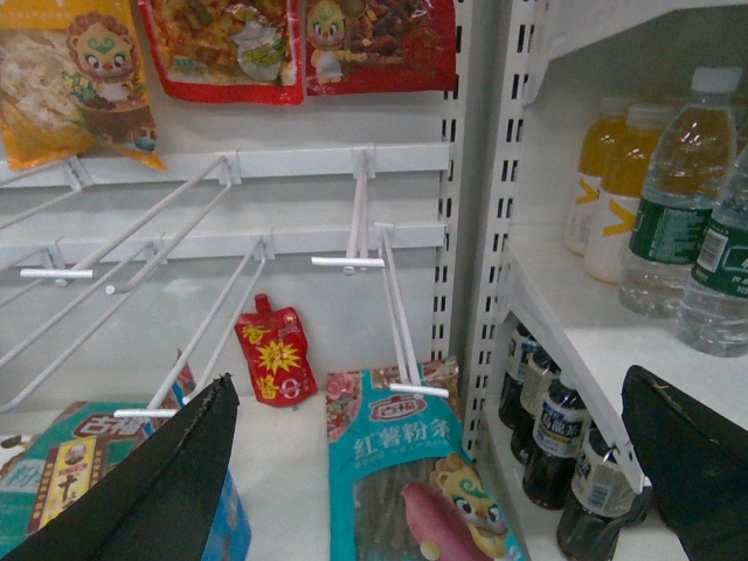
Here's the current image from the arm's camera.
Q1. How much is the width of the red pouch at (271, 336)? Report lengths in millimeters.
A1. 90

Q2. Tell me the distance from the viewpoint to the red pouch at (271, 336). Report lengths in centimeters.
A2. 65.7

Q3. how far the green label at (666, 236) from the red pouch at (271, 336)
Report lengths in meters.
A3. 0.486

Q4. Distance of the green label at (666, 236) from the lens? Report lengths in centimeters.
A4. 41.7

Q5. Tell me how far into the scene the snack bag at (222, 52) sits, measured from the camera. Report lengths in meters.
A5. 0.450

